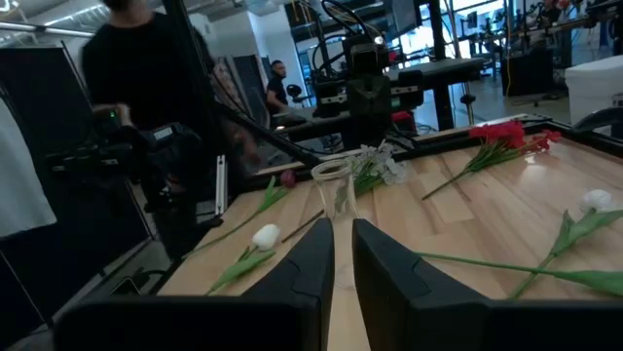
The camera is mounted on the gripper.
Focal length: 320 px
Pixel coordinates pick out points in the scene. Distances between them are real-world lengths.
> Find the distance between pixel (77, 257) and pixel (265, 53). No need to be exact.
4.3 m
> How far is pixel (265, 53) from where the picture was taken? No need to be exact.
5.4 m
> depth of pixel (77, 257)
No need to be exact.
2.2 m
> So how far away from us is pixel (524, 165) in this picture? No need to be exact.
0.6 m
